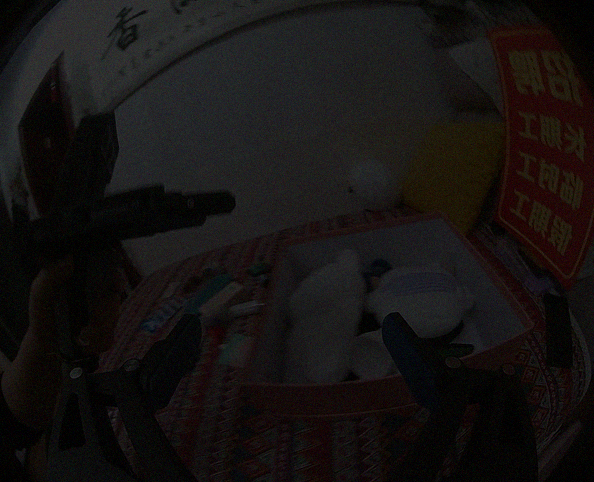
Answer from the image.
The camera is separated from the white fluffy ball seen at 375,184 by 74 cm.
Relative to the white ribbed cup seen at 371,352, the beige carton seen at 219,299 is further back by 29 cm.
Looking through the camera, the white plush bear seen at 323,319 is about 30 cm away.
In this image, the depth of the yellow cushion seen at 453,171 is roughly 53 cm.
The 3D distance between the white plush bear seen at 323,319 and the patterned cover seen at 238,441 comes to 25 cm.
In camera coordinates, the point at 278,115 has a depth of 74 cm.
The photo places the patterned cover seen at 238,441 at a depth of 26 cm.
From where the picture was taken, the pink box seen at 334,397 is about 22 cm away.
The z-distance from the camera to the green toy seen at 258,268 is 64 cm.
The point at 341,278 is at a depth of 34 cm.
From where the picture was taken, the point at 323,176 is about 84 cm away.
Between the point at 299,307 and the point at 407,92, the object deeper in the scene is the point at 407,92.
